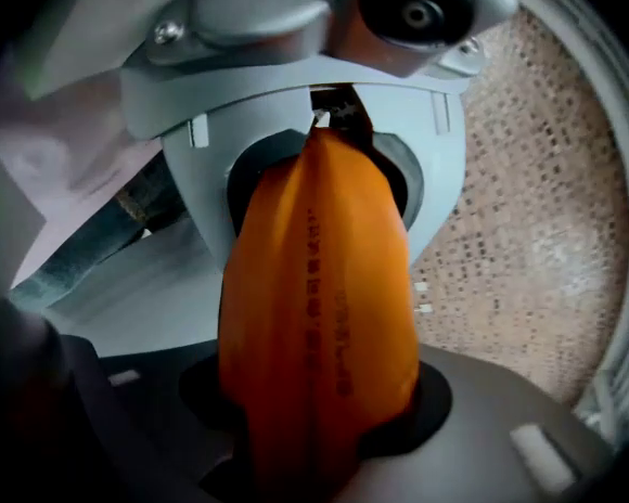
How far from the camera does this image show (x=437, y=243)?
44.36 inches

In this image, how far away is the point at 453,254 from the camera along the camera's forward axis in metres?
1.049

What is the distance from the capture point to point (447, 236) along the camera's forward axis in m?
1.052

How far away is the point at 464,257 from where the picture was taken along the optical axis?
989 millimetres

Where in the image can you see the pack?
(320, 316)
